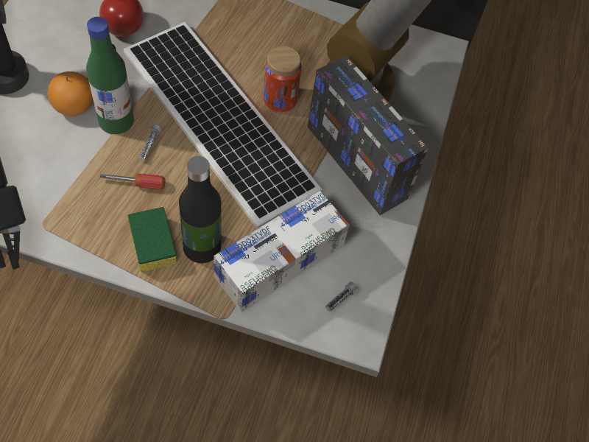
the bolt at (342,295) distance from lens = 3.9 feet.
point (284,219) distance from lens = 3.8 feet.
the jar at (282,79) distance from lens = 4.2 feet.
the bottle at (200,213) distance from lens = 3.5 feet.
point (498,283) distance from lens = 6.7 feet.
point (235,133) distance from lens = 4.3 feet.
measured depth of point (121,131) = 4.3 feet.
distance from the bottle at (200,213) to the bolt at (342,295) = 0.9 feet.
